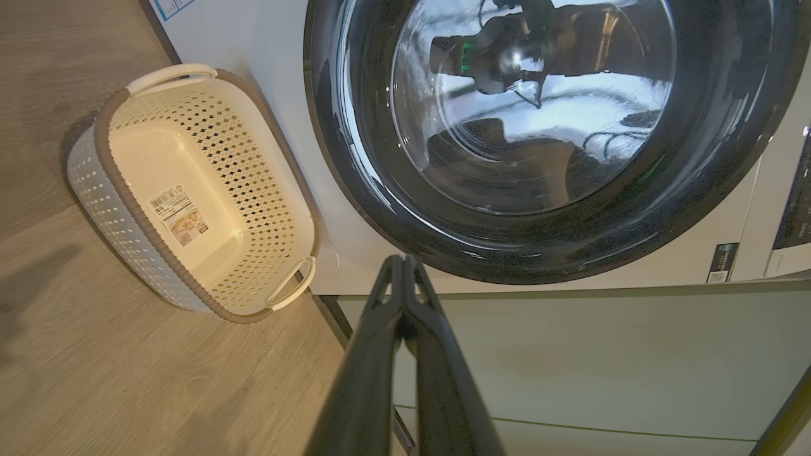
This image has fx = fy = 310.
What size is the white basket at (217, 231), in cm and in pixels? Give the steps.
Physical size ≈ 29.3 cm
Edge pixels: (133, 81), (265, 316)
Size in pixels = √((265 - 133)² + (316 - 81)²) = 270 px
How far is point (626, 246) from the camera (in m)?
0.365
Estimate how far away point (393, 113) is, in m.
0.415
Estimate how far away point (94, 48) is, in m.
0.382
